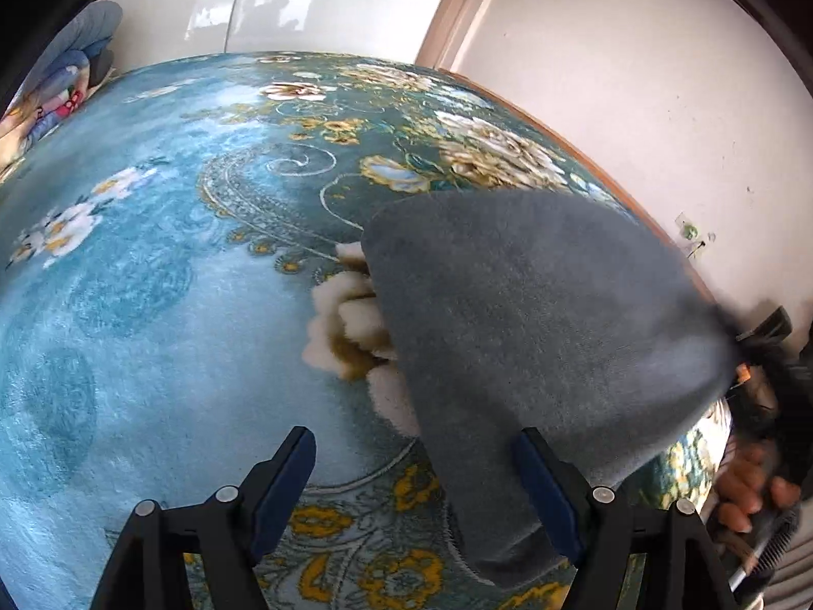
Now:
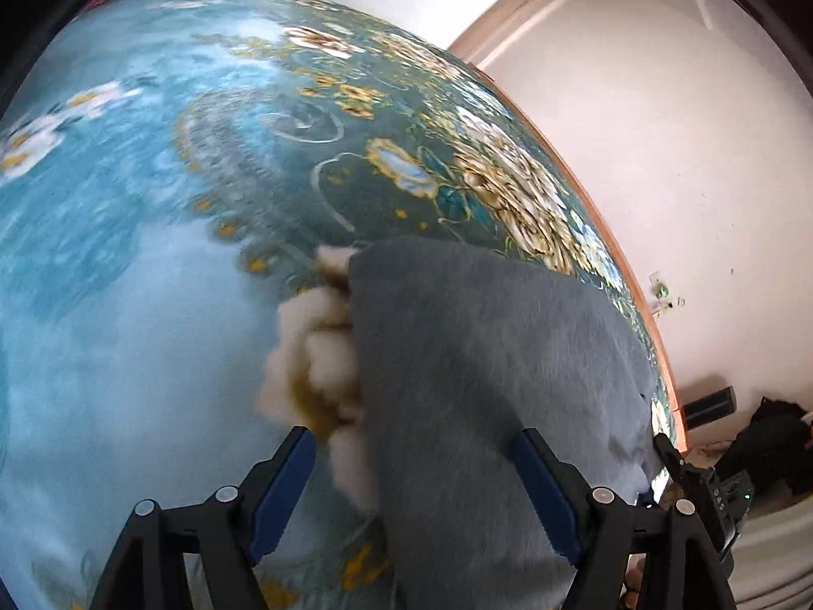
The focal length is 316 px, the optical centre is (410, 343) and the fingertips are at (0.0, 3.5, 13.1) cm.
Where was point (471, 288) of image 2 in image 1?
[466, 222]
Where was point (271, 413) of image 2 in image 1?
[317, 364]
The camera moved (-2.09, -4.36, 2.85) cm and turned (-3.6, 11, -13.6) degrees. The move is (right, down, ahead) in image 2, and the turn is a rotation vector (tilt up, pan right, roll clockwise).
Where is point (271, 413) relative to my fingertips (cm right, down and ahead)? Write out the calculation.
Match in image 1: (317, 364)
Lens distortion: small
Without the rotation = (317, 364) rotated by (3.6, -11, 13.6) degrees = (247, 313)
Shift in y = 313 - 413 = -100 px
Pixels from centre = 313 - 343 = -30 px
Depth = (focal length * move down - pixels from centre * move ahead) / shift = (316 * (-4.36) - (-30) * 2.85) / (-100) = (-1377.76 - (-85.5)) / (-100) = -1292.26 / (-100) = 12.9 cm
Right of the camera ~ -6.2 cm
Down from the camera ~ 3.1 cm
Offset = (right, down, depth) - fingertips = (-6.2, 3.1, 12.9) - (0.0, 3.5, 13.1) = (-6.2, -0.4, -0.2) cm
If I closed now, would that point be between the fingertips? no
